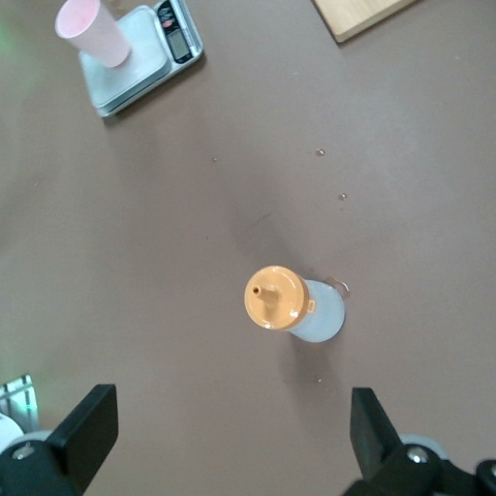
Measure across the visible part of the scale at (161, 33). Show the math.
Physical size ≈ 20.0 cm
Edge pixels: (87, 85), (191, 18)
Apparent size = sqrt((191 - 87)^2 + (85 - 18)^2) = 124 px
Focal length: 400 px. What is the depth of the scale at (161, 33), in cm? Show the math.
Depth = focal length * physical size / apparent size = 400 * 20.0 / 124 = 64.5 cm
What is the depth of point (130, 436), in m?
0.523
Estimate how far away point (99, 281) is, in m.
0.598
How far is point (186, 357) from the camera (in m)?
0.521
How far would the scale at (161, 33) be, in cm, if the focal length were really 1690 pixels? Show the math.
Depth = focal length * physical size / apparent size = 1690 * 20.0 / 124 = 272.6 cm
